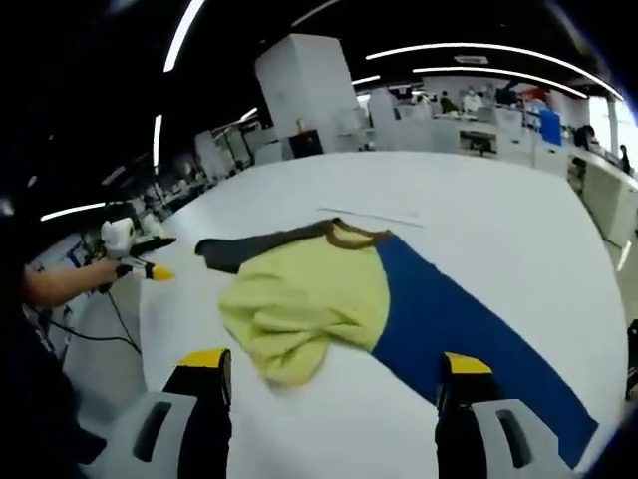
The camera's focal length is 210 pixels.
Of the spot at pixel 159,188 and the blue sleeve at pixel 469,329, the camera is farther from the spot at pixel 159,188.
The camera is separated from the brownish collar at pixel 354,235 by 39.6 centimeters.
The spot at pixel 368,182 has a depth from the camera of 61.9 centimeters.
